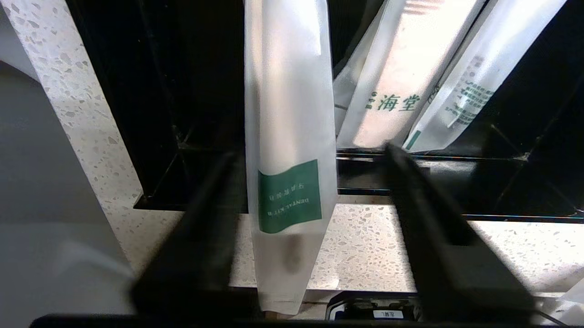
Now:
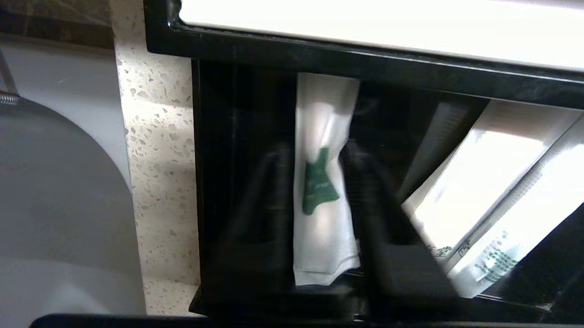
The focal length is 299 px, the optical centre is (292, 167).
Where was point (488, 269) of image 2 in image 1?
[460, 109]
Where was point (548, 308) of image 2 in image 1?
[526, 158]
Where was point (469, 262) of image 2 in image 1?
[439, 107]
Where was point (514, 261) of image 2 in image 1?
[489, 92]
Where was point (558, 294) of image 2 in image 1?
[536, 141]
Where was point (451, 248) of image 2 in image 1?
[420, 98]
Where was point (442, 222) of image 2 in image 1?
[405, 59]
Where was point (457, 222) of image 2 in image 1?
[422, 57]
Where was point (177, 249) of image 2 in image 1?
[124, 159]
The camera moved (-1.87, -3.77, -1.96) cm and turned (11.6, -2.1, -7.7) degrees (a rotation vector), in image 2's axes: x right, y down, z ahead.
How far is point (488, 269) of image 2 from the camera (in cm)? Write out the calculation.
In image 1: (460, 109)
Lens distortion: small
With the camera's turn undone = (460, 109) rotated by (-11.6, 2.1, 7.7) degrees = (475, 193)
Disparity in y = 193 - 269 = -76 px
Pixels from centre = 193 - 167 = 26 px
Depth = (focal length · move down - pixels from centre · move ahead) / disparity = (299 · (-3.77) - 26 · (-1.96)) / (-76) = (-1127.23 - (-50.96)) / (-76) = -1076.27 / (-76) = 14.2 cm
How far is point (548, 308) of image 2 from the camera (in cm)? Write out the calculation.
In image 1: (526, 158)
Lens distortion: small
With the camera's turn undone = (526, 158) rotated by (-11.6, 2.1, 7.7) degrees = (545, 254)
Disparity in y = 254 - 308 = -54 px
Pixels from centre = 254 - 167 = 87 px
Depth = (focal length · move down - pixels from centre · move ahead) / disparity = (299 · (-3.77) - 87 · (-1.96)) / (-54) = (-1127.23 - (-170.52)) / (-54) = -956.71 / (-54) = 17.7 cm
